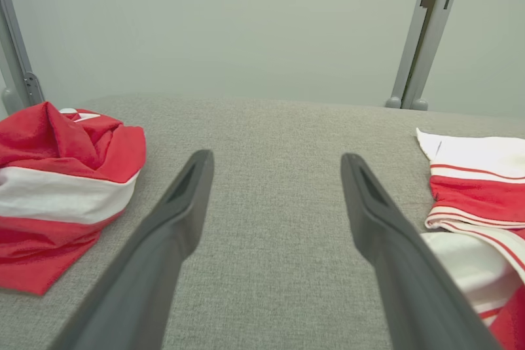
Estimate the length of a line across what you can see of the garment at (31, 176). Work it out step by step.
Real span ≈ 12.2 cm
Edges: (4, 286), (50, 104)
Span in the image = √((50 − 4)² + (286 − 104)²) = 188 px
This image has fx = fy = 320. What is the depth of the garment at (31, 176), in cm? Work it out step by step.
Depth = focal length × real span ÷ span in the image = 320 × 12.2 ÷ 188 = 20.8 cm
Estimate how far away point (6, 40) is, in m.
0.795
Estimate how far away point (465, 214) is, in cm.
25.2
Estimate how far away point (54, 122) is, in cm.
22.3
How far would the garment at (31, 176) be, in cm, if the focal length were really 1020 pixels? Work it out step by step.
Depth = focal length × real span ÷ span in the image = 1020 × 12.2 ÷ 188 = 66.2 cm
